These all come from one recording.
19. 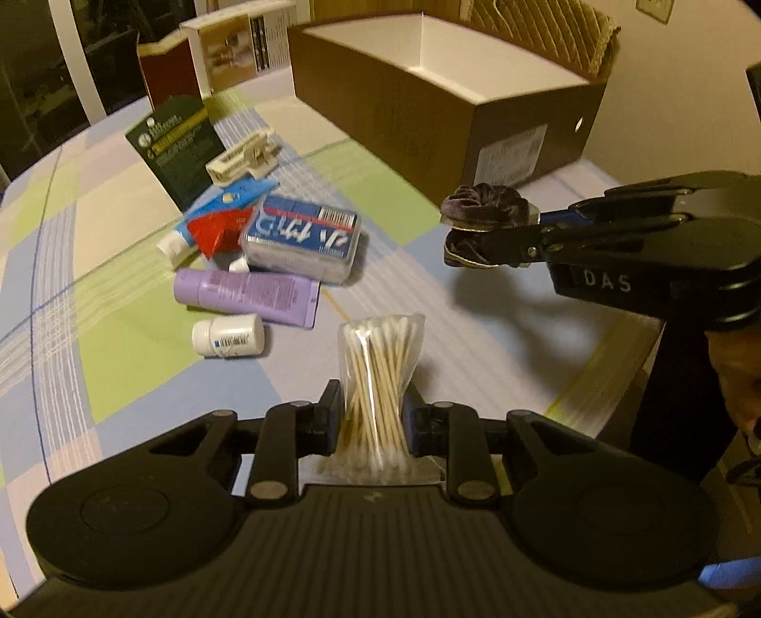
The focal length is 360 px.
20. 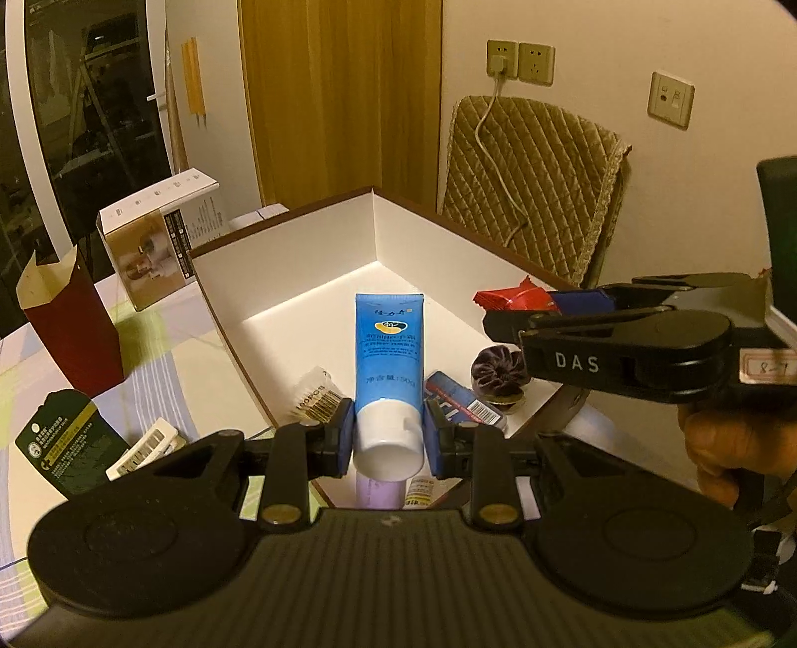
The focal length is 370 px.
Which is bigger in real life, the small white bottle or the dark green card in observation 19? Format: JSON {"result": "dark green card"}
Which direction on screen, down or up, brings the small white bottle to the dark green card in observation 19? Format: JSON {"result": "up"}
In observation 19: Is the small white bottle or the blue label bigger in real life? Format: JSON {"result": "blue label"}
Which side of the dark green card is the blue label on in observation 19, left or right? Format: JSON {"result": "right"}
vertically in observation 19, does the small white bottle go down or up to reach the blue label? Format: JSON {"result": "up"}
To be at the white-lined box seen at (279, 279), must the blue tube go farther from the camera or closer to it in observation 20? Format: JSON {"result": "farther"}
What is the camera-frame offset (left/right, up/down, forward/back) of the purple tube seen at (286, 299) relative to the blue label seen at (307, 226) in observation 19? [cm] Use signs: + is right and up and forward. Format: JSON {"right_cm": -1.5, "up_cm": -5.4, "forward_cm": -0.3}
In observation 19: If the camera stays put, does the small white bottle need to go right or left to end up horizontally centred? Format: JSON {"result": "right"}
